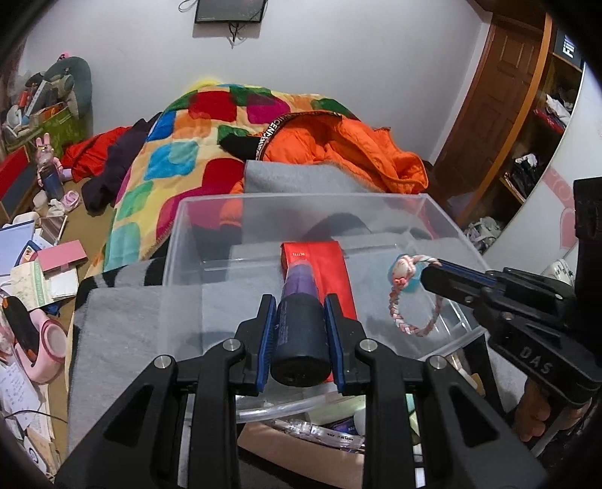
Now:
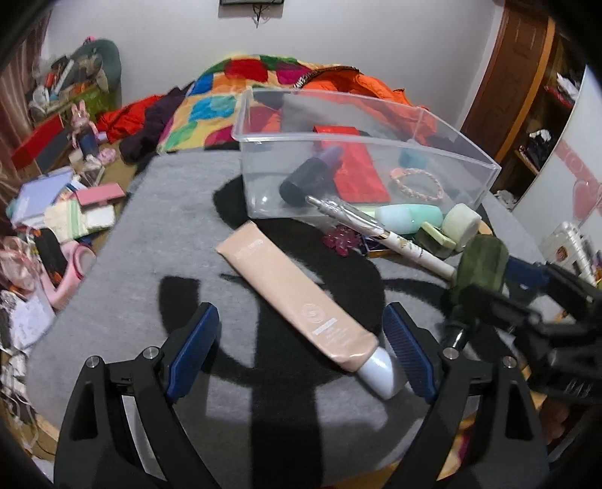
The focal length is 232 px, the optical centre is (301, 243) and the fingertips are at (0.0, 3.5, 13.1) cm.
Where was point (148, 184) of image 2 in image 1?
[89, 336]
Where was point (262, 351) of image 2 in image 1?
out of view
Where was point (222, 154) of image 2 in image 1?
[166, 295]
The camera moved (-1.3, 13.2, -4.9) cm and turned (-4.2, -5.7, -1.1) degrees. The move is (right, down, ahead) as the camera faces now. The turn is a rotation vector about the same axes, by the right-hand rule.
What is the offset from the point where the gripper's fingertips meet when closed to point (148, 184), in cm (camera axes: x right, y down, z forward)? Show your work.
Same point in image 1: (89, 336)
Lens distortion: too large to triangulate
Estimated depth ~ 20.2 cm
Right of the camera ~ -16.3 cm
Down from the camera ~ -6.3 cm
Offset = (right, down, depth) - fingertips = (-16.3, -6.3, 20.2) - (0.0, 3.5, 13.1) = (-16.3, -9.8, 7.1) cm
Between the fingers? no
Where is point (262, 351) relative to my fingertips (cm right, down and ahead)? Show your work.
Same point in image 1: out of view, so can't triangulate
Estimated depth ~ 11.2 cm
Right of the camera ~ -2.1 cm
Down from the camera ~ 5.7 cm
Offset = (right, down, depth) - fingertips = (-2.1, 5.7, 11.2) - (0.0, 3.5, 13.1) = (-2.1, 2.2, -1.9) cm
Between the fingers? maybe
